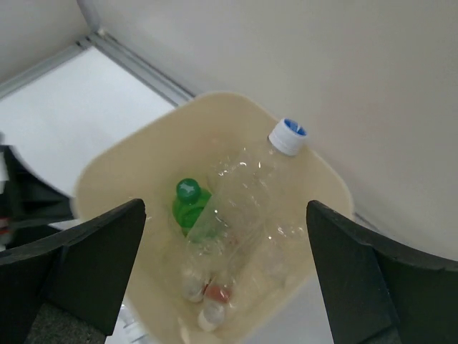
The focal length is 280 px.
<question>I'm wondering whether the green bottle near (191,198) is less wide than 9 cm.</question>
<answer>yes</answer>
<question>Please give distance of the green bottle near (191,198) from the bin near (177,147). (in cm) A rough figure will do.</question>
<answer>7 cm</answer>
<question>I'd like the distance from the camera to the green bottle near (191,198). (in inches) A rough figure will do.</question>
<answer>14 in</answer>
